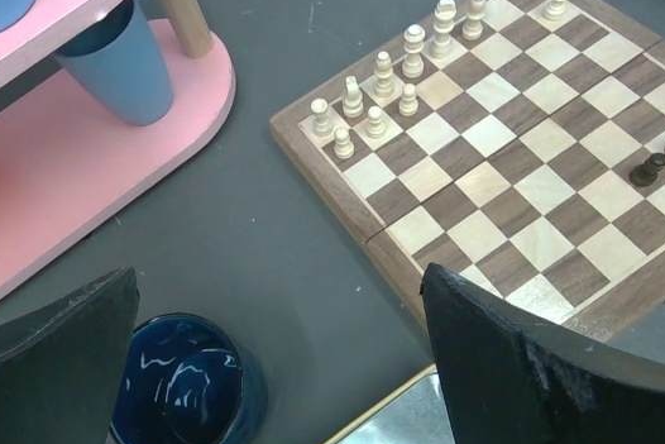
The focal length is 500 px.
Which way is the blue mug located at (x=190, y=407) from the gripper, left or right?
Left.
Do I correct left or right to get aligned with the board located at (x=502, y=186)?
Right.
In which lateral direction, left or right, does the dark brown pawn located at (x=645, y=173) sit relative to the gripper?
Right.
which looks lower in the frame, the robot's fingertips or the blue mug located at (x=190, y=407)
The blue mug located at (x=190, y=407).
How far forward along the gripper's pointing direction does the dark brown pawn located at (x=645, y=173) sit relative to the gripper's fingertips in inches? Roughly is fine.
About 6 inches.
